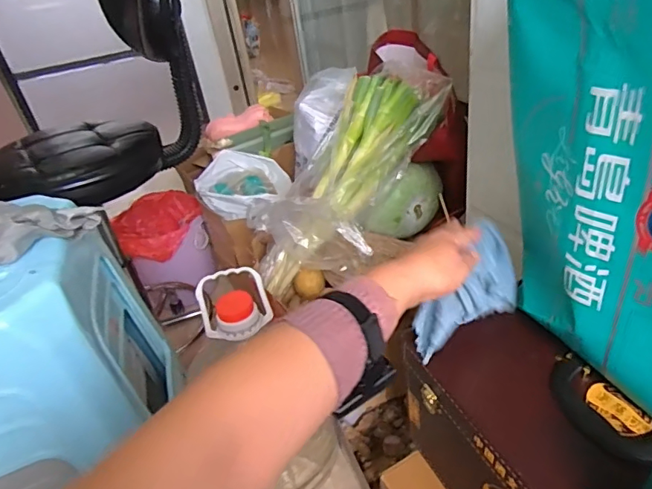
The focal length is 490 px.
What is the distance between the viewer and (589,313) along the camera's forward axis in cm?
44.2

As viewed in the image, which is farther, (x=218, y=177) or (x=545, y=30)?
(x=218, y=177)

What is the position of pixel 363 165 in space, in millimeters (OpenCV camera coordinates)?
(71, -148, 918)

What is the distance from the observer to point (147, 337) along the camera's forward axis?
783 mm

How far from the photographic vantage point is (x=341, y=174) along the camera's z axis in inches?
36.33

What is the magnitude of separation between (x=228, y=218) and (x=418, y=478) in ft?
2.57

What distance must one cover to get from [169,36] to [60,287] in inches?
23.07

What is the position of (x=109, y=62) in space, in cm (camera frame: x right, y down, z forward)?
(-95.8, -81.0, 226.7)

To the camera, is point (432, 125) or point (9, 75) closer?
point (432, 125)

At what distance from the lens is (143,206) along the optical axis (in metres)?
1.44

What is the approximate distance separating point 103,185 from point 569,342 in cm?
75.3

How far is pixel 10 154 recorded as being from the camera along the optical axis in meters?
0.94

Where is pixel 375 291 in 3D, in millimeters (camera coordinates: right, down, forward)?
(42, 40, 412)

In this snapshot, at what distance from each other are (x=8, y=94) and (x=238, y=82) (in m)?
0.94

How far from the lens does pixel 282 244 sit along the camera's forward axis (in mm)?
975

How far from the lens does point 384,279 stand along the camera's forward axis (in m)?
0.42

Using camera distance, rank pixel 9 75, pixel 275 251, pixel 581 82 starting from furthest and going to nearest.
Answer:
1. pixel 9 75
2. pixel 275 251
3. pixel 581 82

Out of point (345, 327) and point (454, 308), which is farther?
point (454, 308)

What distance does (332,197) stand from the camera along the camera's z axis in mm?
917

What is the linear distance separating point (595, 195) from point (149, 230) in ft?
4.25

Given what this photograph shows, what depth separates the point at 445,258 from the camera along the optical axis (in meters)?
0.47

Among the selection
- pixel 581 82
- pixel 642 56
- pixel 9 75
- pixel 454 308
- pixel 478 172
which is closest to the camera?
pixel 642 56

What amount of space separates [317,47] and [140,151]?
85.5cm
